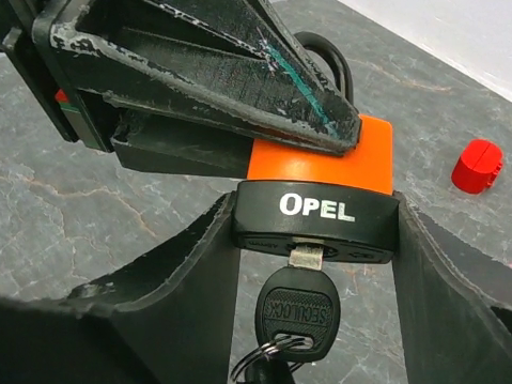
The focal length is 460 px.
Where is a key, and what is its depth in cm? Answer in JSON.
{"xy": [296, 308], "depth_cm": 12.2}
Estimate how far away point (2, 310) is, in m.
0.040
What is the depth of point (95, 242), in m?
0.381
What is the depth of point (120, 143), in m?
0.153
